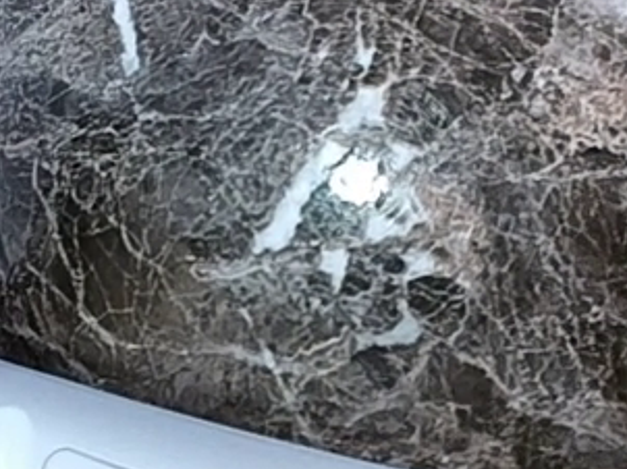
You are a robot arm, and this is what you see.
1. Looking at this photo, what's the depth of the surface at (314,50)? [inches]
5.4 in
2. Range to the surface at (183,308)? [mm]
140 mm
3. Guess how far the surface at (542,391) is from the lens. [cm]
11.1 cm
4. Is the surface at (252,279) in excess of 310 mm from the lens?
no
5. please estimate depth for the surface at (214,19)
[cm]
14.8 cm
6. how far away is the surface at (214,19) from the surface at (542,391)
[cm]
10.0 cm
